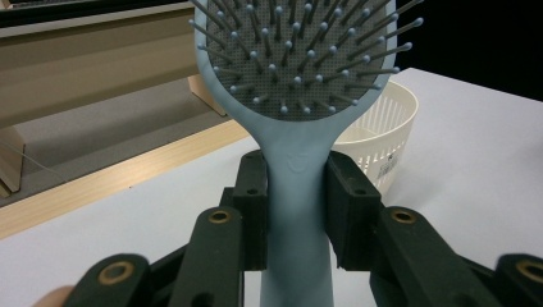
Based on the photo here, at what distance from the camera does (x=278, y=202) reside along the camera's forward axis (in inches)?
3.70

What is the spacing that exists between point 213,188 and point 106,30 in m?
1.31

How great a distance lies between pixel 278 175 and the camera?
94mm

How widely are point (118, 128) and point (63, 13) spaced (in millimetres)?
1162

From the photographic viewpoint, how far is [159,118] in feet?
6.27

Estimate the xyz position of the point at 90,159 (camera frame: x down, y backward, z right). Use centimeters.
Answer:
(3.0, -156.7, -102.9)

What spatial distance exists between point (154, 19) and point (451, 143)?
1434mm

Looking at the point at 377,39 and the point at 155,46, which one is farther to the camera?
the point at 155,46

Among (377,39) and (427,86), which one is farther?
(427,86)

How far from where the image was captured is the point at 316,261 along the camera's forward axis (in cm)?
9.5

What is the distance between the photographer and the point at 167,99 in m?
2.15

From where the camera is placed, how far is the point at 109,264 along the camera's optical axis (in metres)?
0.06

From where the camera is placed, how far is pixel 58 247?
28.2 cm

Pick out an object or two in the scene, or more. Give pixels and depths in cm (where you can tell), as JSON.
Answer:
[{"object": "light blue hairbrush", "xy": [297, 82], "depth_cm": 8.7}, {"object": "white slatted plastic basket", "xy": [384, 128]}]

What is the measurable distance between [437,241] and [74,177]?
1746 millimetres

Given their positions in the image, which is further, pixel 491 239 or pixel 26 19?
pixel 26 19

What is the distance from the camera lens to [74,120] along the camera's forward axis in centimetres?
194.3

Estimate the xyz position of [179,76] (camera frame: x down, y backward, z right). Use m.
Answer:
(-0.446, -1.586, -0.525)
